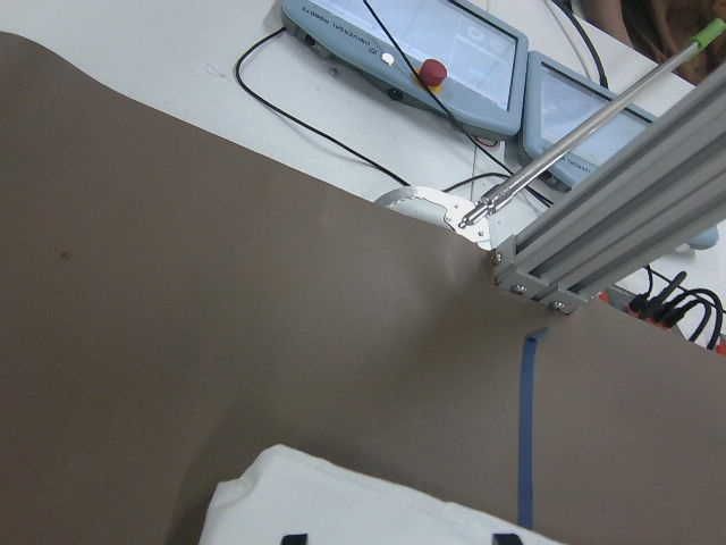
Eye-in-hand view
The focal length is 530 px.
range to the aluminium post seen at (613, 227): 30.1 cm
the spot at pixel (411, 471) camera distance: 28.0 cm
